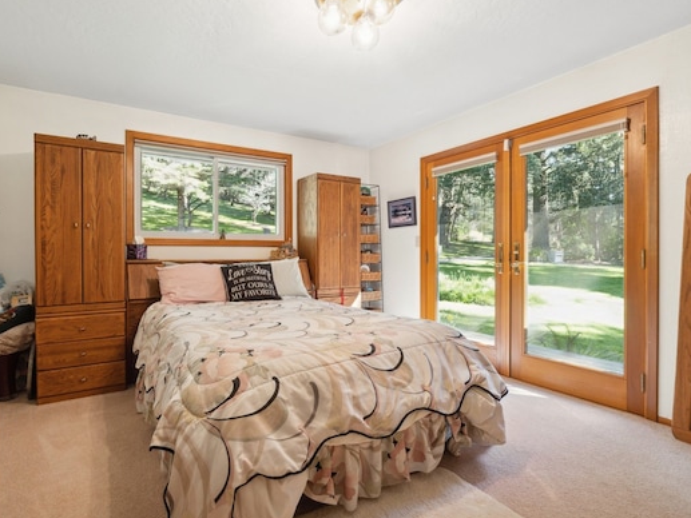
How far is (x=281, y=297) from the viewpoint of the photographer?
10.8ft

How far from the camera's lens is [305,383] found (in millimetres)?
1420

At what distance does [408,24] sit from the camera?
2.17 meters

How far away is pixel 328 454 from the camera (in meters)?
1.46

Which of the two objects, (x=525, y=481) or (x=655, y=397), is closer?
(x=525, y=481)

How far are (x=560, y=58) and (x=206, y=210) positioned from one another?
10.6 feet

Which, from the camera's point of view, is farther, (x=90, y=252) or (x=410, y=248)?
(x=410, y=248)

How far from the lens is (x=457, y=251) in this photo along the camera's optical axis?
3.79 meters

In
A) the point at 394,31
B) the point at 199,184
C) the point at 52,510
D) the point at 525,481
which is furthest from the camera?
the point at 199,184

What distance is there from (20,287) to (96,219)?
829 mm

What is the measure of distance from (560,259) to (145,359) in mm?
3101

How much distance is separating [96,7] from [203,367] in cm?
204

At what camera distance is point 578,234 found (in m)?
2.92

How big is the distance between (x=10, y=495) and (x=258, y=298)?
73.4 inches

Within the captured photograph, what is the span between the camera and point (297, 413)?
4.47 feet

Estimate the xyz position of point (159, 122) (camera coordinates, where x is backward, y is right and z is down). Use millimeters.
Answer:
(-3366, -1768, -1301)

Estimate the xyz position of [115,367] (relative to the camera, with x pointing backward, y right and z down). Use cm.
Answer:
(-273, -178, 84)

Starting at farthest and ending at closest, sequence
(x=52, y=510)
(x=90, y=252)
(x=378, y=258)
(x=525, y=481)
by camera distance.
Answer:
(x=378, y=258)
(x=90, y=252)
(x=525, y=481)
(x=52, y=510)

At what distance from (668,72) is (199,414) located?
325cm

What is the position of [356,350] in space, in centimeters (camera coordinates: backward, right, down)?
(-165, 4, 40)

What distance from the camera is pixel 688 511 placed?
5.33 feet

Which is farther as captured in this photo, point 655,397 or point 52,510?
point 655,397

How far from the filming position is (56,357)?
2494 mm
